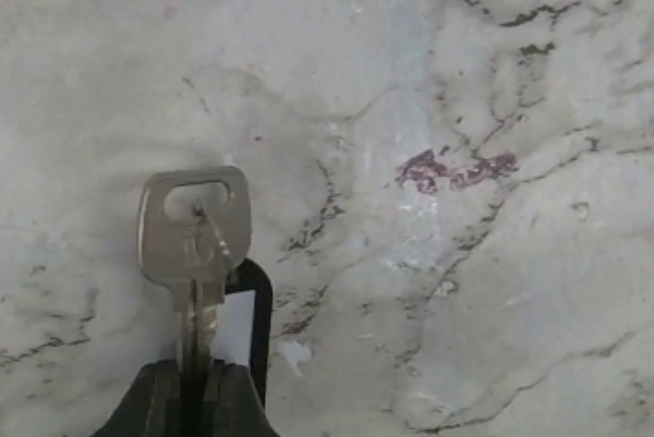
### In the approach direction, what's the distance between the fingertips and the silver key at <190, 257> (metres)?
0.012

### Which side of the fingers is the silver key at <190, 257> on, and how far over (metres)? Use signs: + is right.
-0.001

